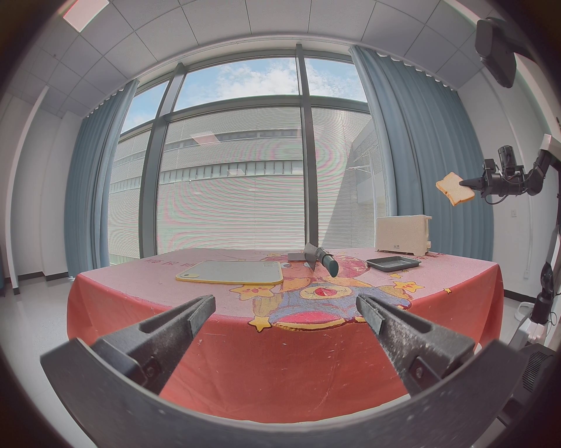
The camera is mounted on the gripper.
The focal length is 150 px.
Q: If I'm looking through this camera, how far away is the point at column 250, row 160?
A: 117.9cm.
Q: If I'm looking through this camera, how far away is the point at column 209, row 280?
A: 29.0cm.
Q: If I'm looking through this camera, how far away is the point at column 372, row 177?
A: 114.4cm.
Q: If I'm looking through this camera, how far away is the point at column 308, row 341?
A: 15.5cm.
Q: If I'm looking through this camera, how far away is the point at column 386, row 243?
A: 59.4cm.
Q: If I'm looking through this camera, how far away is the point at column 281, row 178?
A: 116.5cm.
